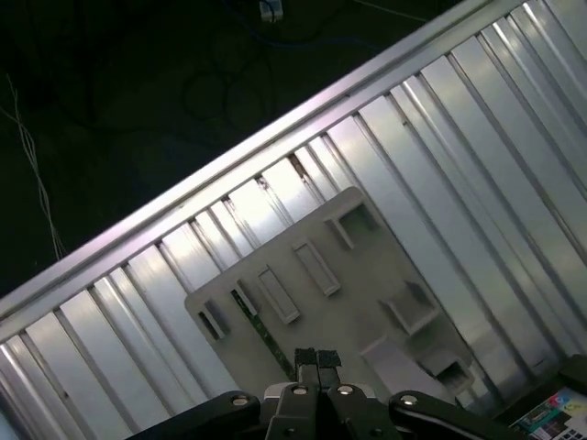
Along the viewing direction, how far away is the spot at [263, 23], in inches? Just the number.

47

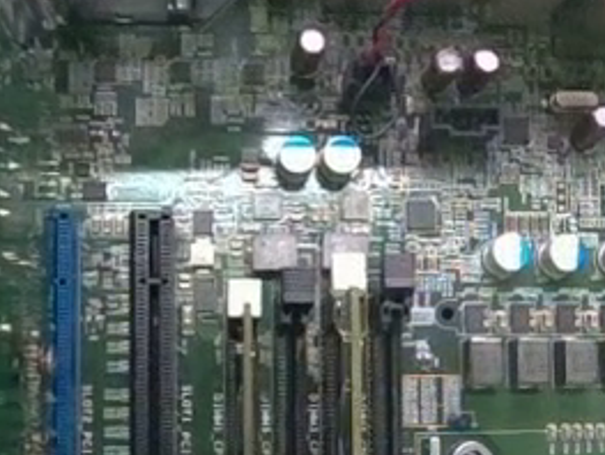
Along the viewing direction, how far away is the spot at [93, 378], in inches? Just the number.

7

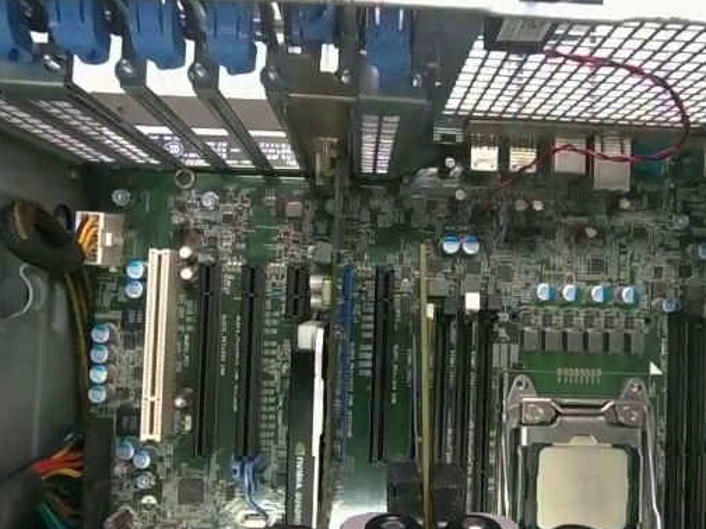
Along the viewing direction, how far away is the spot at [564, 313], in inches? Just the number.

10

